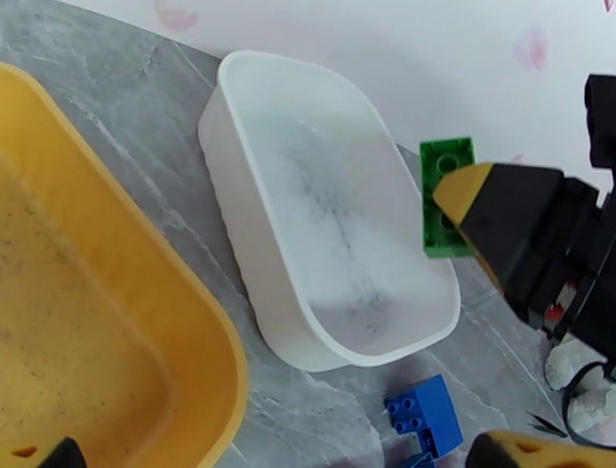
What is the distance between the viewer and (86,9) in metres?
0.34

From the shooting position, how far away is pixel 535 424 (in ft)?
1.46

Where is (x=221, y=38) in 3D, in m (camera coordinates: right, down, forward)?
(-0.078, -0.184, 0.389)

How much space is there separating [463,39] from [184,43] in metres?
0.27

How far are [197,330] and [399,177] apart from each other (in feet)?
0.75

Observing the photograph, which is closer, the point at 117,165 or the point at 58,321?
the point at 58,321

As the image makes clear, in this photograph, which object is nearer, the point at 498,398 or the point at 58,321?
the point at 58,321

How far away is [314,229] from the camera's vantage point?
0.37 m

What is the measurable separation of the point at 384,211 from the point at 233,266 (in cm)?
14.9

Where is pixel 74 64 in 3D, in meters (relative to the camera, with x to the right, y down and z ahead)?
(-0.181, -0.134, 0.301)

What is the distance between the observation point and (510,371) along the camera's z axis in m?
0.45

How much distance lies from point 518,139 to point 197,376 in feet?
1.61

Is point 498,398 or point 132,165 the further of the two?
point 498,398

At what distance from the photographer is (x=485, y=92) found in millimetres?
463

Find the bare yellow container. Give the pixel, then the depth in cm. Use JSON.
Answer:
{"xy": [216, 336], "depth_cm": 20.7}

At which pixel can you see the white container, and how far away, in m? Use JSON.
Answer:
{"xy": [232, 173], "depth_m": 0.290}

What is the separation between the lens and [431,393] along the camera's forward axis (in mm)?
316

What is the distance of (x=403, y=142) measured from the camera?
0.52 metres

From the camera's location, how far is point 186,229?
0.30 meters
